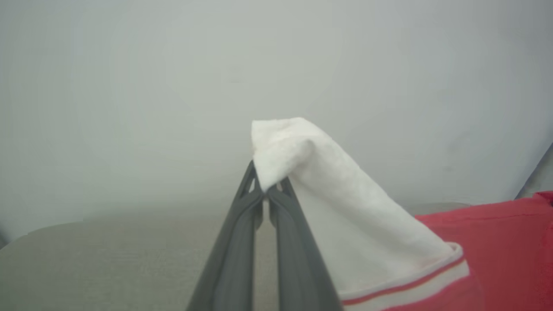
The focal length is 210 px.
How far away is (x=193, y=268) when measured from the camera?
0.313 meters

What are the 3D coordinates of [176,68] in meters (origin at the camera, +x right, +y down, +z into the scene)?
(-0.221, -0.176, 0.469)

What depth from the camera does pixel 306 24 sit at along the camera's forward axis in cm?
47.8

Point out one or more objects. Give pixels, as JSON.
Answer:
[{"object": "white cloth", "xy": [328, 203]}]

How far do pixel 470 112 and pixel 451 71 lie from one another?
0.169 metres

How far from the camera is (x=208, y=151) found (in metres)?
0.556

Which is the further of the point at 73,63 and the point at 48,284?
the point at 73,63

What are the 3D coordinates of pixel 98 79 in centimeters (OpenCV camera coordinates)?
(-38.8, -15.0, 45.1)

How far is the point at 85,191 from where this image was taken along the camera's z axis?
0.549 meters

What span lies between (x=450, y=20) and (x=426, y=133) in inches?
12.20

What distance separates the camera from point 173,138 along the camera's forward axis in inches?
20.76

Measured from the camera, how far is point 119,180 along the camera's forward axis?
1.804 ft

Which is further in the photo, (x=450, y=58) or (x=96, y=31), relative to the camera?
(x=450, y=58)

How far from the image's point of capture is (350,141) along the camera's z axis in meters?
0.611

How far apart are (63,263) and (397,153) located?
803mm

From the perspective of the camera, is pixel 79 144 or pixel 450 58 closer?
pixel 79 144

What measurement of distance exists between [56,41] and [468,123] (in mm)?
1115

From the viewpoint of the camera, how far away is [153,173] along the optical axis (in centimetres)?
55.7
